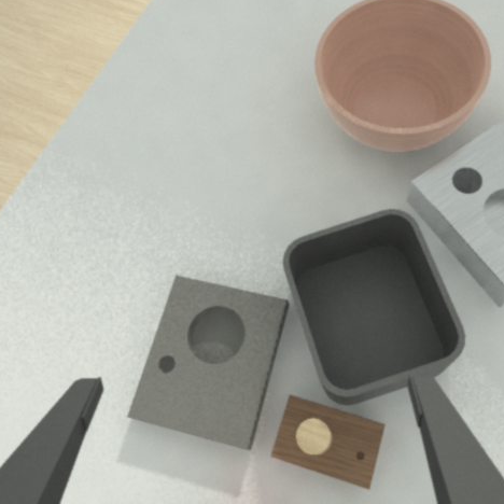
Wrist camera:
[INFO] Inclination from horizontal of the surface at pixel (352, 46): 68 degrees
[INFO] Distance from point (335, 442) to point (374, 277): 5 inches
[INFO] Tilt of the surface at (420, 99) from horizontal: 0 degrees
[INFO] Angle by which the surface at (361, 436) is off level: 0 degrees
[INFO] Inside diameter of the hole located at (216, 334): 2 inches
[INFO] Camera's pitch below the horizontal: 67 degrees
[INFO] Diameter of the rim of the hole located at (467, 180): 1 inch
